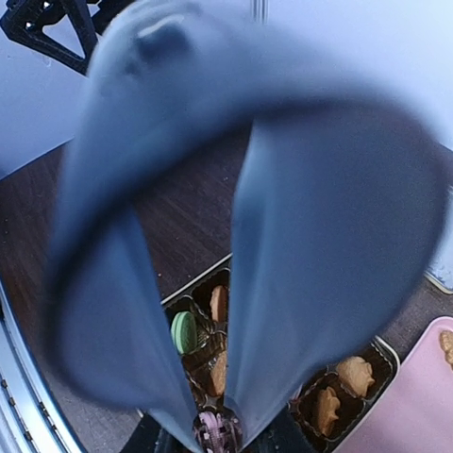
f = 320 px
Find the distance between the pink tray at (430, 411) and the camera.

22.1 cm.

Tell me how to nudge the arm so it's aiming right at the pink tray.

Right: 20.8 cm and down: 16.6 cm.

